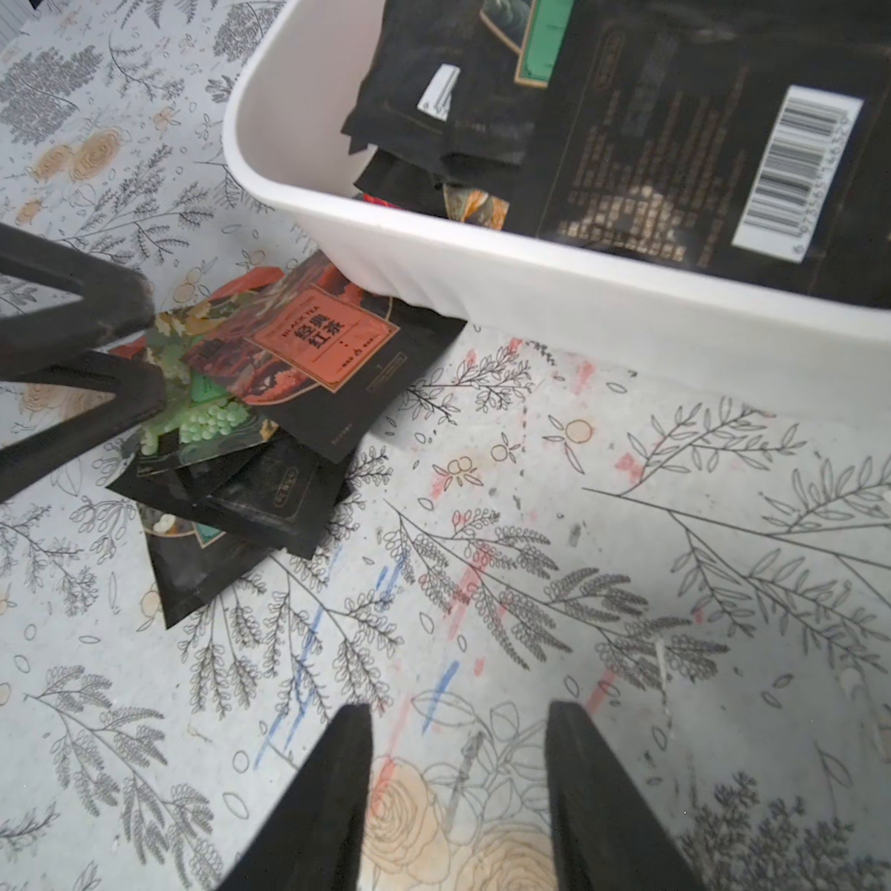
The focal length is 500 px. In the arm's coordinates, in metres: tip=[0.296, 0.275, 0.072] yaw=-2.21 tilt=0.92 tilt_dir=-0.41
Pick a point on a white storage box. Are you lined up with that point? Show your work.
White storage box: pixel (788, 350)
Where the gripper would land if lowered straight down: (515, 716)
Error right in the picture ≈ 0.073 m
Error up in the picture ≈ 0.070 m
Picture right, in the arm's axes = (cos(yaw), sin(yaw)) = (cos(-2.21), sin(-2.21)) = (-0.597, -0.803)
Picture up, in the arm's axes = (-sin(yaw), cos(yaw)) = (0.803, -0.597)
Move = error right × picture right + error up × picture up = 0.073 × (-0.597, -0.803) + 0.070 × (0.803, -0.597) = (0.013, -0.100) m
Target = tip + move = (0.296, 0.275) + (0.013, -0.100) = (0.309, 0.175) m
Distance to move = √(0.013² + (-0.100)²) = 0.101 m
Lined up (within 0.02 m)? 0.101 ≥ 0.02, so no
